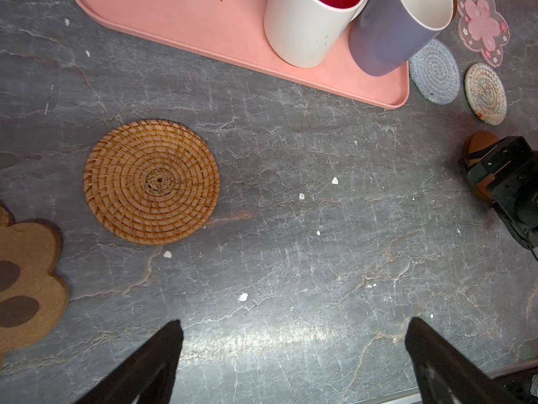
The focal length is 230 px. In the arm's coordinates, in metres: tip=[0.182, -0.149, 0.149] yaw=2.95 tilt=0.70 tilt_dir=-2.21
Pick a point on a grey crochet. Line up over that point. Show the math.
Grey crochet: at (434, 71)
Going straight down, the gripper lands at: (241, 279)
Offset right in the image: about 0.288 m
Offset up in the image: about 0.279 m
Image right, in the arm's axes = (cos(yaw), sin(yaw)) = (cos(2.95), sin(2.95)) = (-0.982, 0.190)
Image up, in the arm's axes = (-sin(yaw), cos(yaw)) = (-0.190, -0.982)
Move = offset right * image right + offset up * image up = 0.288 * (-0.982, 0.190) + 0.279 * (-0.190, -0.982) = (-0.336, -0.219) m
Target = tip + move = (0.182, -0.149) + (-0.336, -0.219) = (-0.154, -0.368) m
Distance to move = sqrt((-0.336)^2 + (-0.219)^2) = 0.401 m
Already lined up (within 0.02 m)? 0.401 >= 0.02, so no
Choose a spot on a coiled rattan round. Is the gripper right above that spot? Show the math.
Coiled rattan round: at (152, 182)
Going straight down, the gripper lands at: (241, 279)
Offset right in the image: about -0.083 m
Offset up in the image: about 0.085 m
Image right, in the arm's axes = (cos(yaw), sin(yaw)) = (cos(2.95), sin(2.95)) = (-0.982, 0.190)
Image up, in the arm's axes = (-sin(yaw), cos(yaw)) = (-0.190, -0.982)
Move = offset right * image right + offset up * image up = -0.083 * (-0.982, 0.190) + 0.085 * (-0.190, -0.982) = (0.065, -0.099) m
Target = tip + move = (0.182, -0.149) + (0.065, -0.099) = (0.247, -0.248) m
Distance to move = sqrt(0.065^2 + (-0.099)^2) = 0.118 m
Lined up (within 0.02 m)? 0.118 >= 0.02, so no
